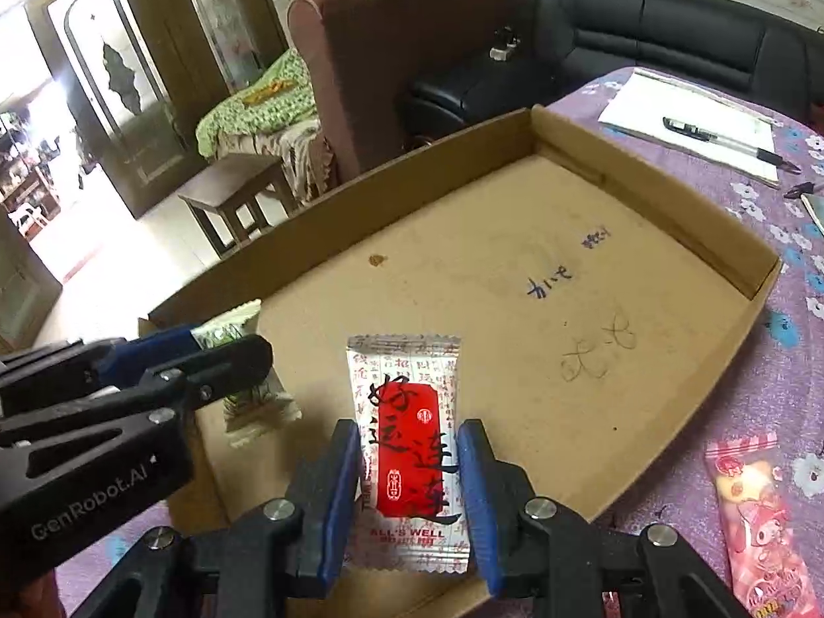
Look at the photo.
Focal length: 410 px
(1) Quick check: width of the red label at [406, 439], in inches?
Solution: 0.8 inches
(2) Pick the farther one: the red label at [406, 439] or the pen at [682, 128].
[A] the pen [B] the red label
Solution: [A]
